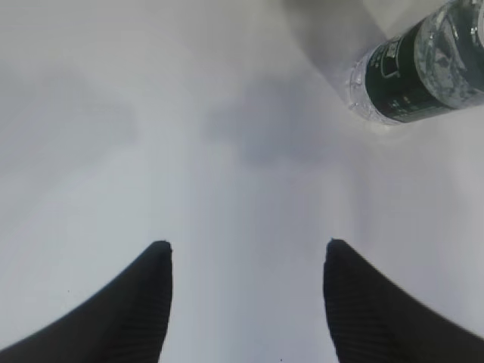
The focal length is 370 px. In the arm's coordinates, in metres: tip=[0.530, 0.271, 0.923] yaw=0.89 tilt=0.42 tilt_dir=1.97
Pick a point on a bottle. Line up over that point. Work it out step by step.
Bottle: at (426, 73)
Spot straight below the gripper: (205, 215)
Gap right in the image: about 0.102 m
Gap up in the image: about 0.080 m
Image right, in the arm's axes = (cos(yaw), sin(yaw)) = (cos(0.89), sin(0.89)) = (0.629, 0.777)
Image up, in the arm's axes = (-sin(yaw), cos(yaw)) = (-0.777, 0.629)
Move = gap right * image right + gap up * image up = 0.102 * (0.629, 0.777) + 0.080 * (-0.777, 0.629) = (0.002, 0.130) m
Goal = tip + move = (0.530, 0.271) + (0.002, 0.130) = (0.532, 0.401) m
Distance to move = sqrt(0.002^2 + 0.130^2) = 0.130 m
Lined up before the move (within 0.02 m)? 0.130 >= 0.02, so no
